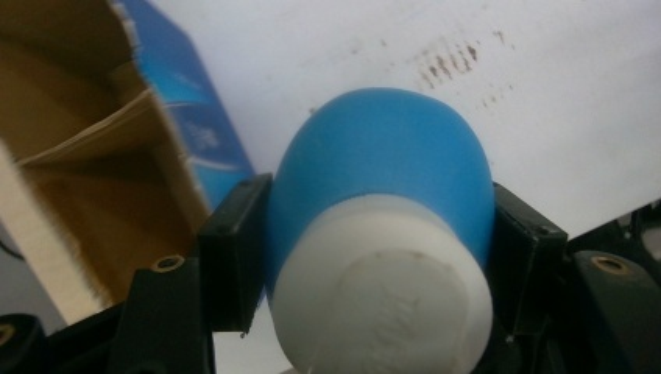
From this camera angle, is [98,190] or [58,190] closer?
[58,190]

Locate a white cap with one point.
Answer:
(385, 301)

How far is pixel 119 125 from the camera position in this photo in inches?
8.59

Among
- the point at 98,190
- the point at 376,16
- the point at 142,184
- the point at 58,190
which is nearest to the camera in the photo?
the point at 58,190

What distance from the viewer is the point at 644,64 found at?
0.359m

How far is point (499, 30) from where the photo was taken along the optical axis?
1.161 feet

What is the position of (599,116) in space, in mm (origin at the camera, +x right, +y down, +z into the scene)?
(293, -78, 366)

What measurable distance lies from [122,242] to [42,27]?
170mm

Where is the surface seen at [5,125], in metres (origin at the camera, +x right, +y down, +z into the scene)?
(-0.204, -0.039, 0.211)

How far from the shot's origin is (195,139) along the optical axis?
0.752 feet

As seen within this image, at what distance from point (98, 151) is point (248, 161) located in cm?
13.7

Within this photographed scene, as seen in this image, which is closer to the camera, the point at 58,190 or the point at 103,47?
the point at 58,190

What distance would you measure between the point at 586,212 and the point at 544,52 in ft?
0.607

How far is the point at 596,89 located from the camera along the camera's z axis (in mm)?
362

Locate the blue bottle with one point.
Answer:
(382, 165)

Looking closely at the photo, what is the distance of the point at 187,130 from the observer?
0.224m

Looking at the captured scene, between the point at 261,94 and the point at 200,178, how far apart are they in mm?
178

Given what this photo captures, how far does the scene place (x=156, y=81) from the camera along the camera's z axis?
8.16 inches

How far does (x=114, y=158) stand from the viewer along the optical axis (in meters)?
0.298
